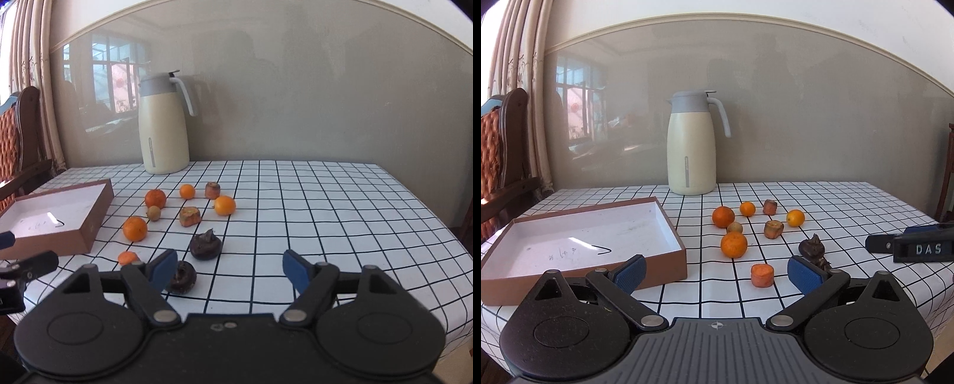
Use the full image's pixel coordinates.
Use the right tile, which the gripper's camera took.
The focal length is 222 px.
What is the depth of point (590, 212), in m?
0.388
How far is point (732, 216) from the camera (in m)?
0.408
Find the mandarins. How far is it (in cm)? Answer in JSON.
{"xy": [733, 244], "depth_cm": 31.0}
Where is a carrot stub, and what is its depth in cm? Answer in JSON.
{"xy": [762, 275], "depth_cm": 25.2}
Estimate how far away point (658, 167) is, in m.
0.686
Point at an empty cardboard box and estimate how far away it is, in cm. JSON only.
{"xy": [670, 260], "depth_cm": 25.7}
